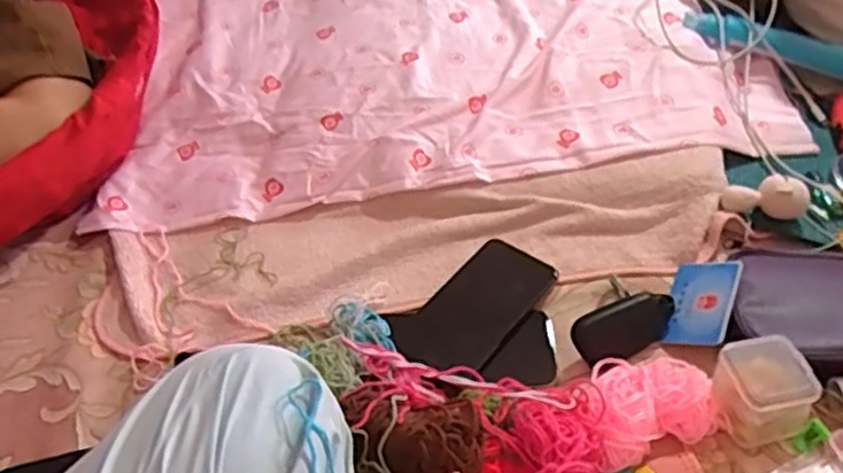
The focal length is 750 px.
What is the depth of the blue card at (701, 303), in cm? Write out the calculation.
Opposite edges: (701, 263), (701, 346)
True size ~ 6.9 cm
Apparent size = 346 - 263 = 83 px
Depth = focal length * true size / apparent size = 750 * 6.9 / 83 = 62.3 cm
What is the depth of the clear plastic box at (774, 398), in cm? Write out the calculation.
Opposite edges: (765, 336), (765, 445)
True size ~ 8.0 cm
Apparent size = 445 - 336 = 109 px
Depth = focal length * true size / apparent size = 750 * 8.0 / 109 = 55.0 cm
